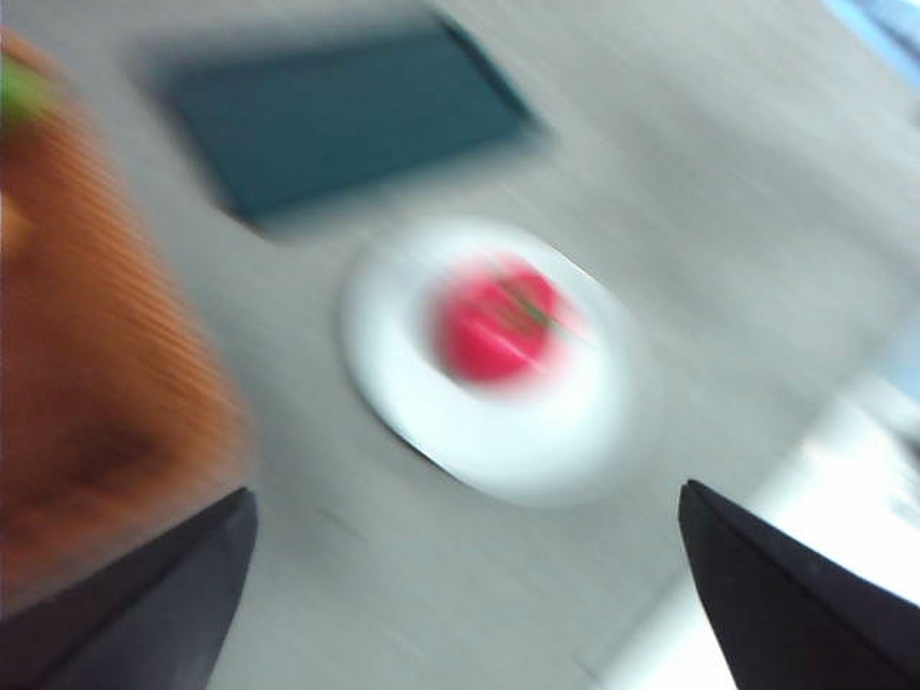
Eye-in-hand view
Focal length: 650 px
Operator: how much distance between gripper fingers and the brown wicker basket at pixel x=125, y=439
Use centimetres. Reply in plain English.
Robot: The gap between the jaw tips and the brown wicker basket at pixel x=125, y=439 is about 26 centimetres.
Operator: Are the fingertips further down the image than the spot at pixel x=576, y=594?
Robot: No.
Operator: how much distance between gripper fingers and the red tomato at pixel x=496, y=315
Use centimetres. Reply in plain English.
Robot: The gap between the jaw tips and the red tomato at pixel x=496, y=315 is about 26 centimetres.
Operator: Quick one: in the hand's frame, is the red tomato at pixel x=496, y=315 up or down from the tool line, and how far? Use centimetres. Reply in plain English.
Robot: In the gripper's own frame, the vertical correction needed to align with the red tomato at pixel x=496, y=315 is 4 centimetres down.
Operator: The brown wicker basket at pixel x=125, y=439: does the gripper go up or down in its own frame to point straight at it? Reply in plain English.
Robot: To aim directly at the brown wicker basket at pixel x=125, y=439, the end effector must shift, in its own frame, down.
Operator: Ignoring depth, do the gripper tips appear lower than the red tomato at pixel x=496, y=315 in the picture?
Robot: Yes.
